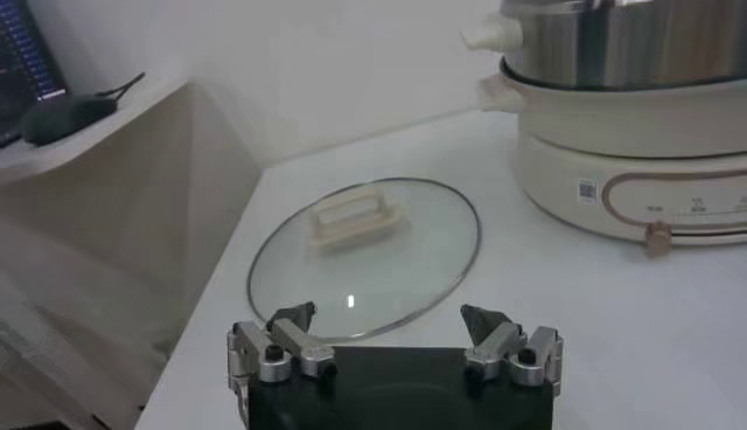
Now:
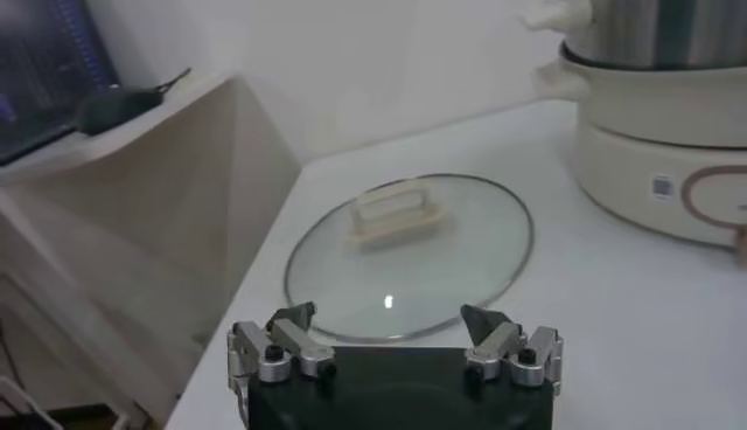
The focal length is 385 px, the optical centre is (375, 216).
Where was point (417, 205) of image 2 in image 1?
[373, 209]
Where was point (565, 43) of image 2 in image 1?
[504, 59]
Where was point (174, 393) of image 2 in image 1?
[136, 404]
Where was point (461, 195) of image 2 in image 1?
[416, 198]
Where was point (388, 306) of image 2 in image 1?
[350, 306]
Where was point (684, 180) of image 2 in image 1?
[604, 185]
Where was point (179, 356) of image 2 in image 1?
[140, 366]
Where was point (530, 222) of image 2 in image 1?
[478, 223]
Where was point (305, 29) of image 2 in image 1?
[262, 36]
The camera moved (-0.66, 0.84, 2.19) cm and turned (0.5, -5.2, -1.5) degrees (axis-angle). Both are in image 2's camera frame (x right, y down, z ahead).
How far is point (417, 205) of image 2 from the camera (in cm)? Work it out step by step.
In image 1: (373, 209)
Lens distortion: small
With the camera's turn undone = (373, 209) rotated by (-0.5, 5.2, 1.5) degrees = (408, 213)
Parallax in x = 408 − 417 = -9 px, too small to triangulate
Depth by eye ≈ 40.8 cm
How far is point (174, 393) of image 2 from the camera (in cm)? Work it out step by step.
In image 1: (136, 404)
Lens distortion: small
With the camera's turn undone = (136, 404) rotated by (-0.5, 5.2, 1.5) degrees = (177, 393)
Parallax in x = 177 − 174 = 3 px, too small to triangulate
Depth by eye ≈ 107.5 cm
